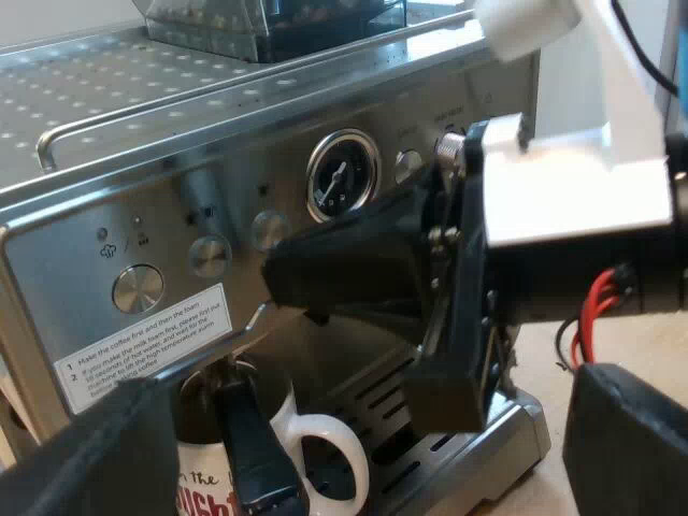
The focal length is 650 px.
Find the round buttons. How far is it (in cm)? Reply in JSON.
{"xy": [268, 229], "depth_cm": 27.5}
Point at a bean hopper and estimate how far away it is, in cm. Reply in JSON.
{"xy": [268, 23], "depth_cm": 31.6}
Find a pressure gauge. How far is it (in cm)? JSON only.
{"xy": [341, 175], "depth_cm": 29.5}
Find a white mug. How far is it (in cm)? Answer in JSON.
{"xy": [306, 430], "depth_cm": 36.6}
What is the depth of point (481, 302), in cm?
17.8
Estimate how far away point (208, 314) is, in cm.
26.8
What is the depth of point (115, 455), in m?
0.093
